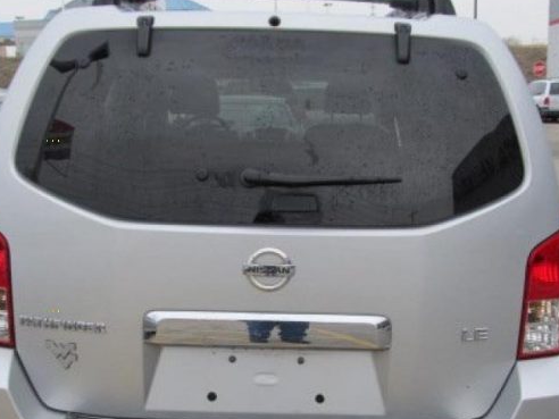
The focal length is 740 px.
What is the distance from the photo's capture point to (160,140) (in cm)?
232

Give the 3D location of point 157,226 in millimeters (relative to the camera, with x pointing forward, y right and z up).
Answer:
(2215, -367, -52)

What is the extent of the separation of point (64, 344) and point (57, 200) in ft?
1.47

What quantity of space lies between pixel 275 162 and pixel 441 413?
939mm

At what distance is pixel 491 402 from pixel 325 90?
112cm

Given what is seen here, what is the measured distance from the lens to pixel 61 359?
7.49ft

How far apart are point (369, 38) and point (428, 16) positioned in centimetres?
30

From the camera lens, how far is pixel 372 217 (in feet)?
7.33

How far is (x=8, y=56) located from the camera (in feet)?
261

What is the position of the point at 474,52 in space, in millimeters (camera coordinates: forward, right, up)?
(2426, 630, 505)

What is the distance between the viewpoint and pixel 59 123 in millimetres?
2373

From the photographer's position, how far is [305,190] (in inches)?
88.8

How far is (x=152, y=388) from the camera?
2267mm

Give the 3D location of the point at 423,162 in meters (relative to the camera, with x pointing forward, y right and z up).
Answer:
(2.30, 0.44, 0.14)

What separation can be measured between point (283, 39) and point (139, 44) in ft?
1.51

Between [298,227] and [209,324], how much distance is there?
15.6 inches

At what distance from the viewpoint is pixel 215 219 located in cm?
223

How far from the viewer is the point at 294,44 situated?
94.8 inches
